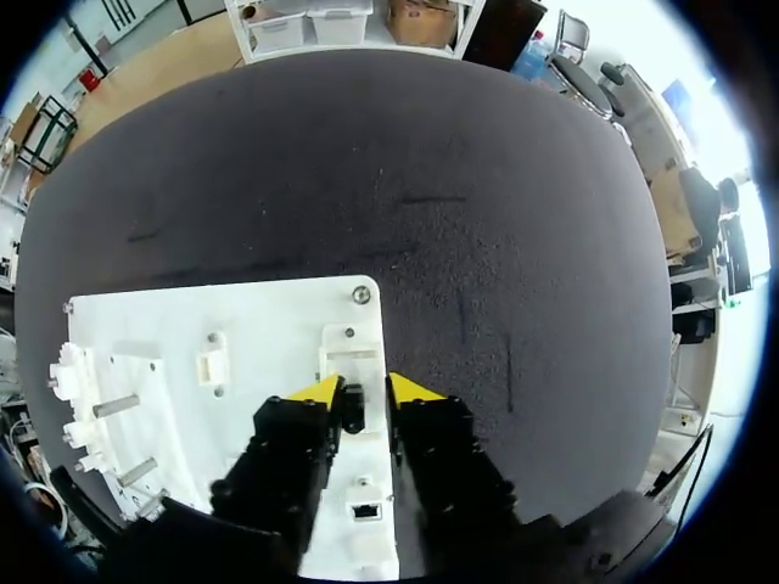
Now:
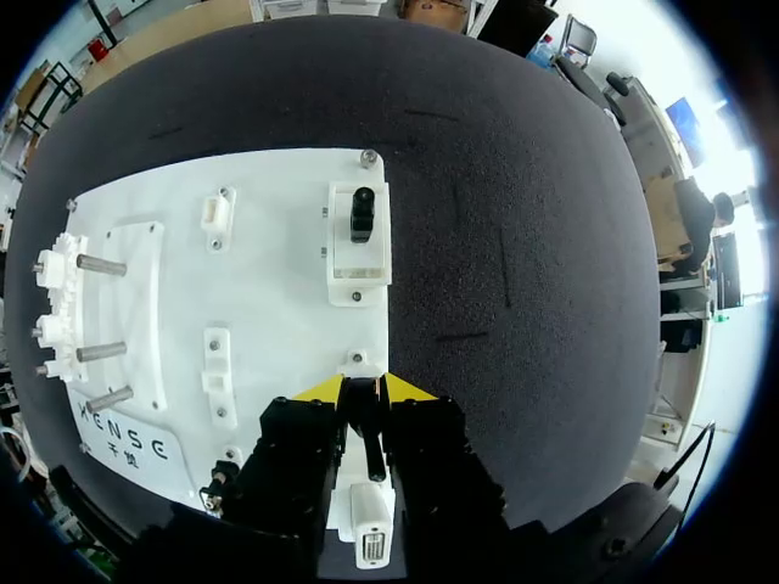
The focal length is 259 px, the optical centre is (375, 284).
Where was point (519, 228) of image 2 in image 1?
[530, 327]
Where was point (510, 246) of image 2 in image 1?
[519, 351]
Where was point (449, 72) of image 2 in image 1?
[451, 125]
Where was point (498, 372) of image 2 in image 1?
[499, 465]
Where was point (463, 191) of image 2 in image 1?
[470, 302]
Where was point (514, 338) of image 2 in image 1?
[517, 435]
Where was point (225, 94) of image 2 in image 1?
[195, 188]
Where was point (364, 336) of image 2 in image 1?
[372, 465]
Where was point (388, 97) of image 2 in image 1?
[381, 182]
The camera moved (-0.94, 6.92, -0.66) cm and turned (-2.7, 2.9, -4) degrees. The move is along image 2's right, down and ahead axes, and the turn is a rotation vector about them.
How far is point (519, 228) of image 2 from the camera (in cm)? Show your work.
In image 1: (530, 327)
Lens distortion: too large to triangulate
Depth by eye ~ 16.2 cm
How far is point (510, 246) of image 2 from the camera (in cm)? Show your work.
In image 1: (519, 351)
Lens distortion: too large to triangulate
Depth by eye ~ 15.9 cm
